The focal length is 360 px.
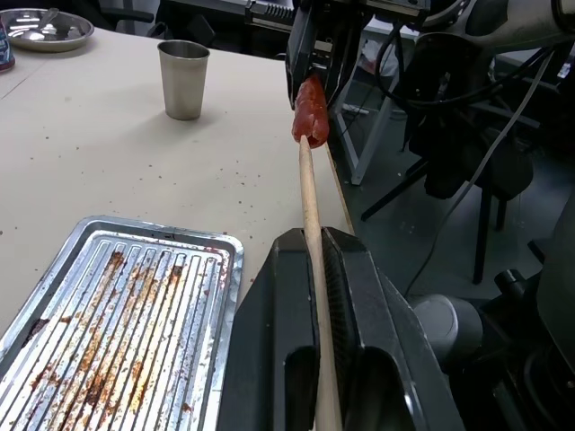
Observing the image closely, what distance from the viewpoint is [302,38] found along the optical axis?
201 millimetres

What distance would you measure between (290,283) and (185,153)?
0.374 m

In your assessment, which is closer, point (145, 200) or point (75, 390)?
point (75, 390)

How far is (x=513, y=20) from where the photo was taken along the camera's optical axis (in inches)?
12.20

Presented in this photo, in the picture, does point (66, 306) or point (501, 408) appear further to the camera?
point (501, 408)

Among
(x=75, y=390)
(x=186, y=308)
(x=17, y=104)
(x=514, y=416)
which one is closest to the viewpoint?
(x=75, y=390)

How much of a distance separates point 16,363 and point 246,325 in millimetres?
218

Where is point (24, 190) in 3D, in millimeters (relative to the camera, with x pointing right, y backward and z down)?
(-231, -310, -25)

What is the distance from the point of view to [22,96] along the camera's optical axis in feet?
1.427

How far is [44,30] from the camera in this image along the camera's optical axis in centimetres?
57.5

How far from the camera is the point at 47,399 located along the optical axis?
197mm

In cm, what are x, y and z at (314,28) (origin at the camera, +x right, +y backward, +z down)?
(1.7, -20.3, -11.1)

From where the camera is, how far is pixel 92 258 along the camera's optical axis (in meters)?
0.272

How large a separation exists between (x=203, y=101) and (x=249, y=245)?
0.296 metres

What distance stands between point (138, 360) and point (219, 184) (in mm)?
201

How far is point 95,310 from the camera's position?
0.242m

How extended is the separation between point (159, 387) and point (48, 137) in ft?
1.034

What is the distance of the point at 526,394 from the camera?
328 mm

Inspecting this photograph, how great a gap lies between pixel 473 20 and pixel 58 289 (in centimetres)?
42.9

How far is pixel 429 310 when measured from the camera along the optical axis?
1.470 feet

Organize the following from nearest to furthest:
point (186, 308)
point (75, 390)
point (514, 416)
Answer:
point (75, 390)
point (186, 308)
point (514, 416)

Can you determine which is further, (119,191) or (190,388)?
(119,191)

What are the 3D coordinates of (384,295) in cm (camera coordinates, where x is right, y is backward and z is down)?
(1.9, -6.8, 1.5)
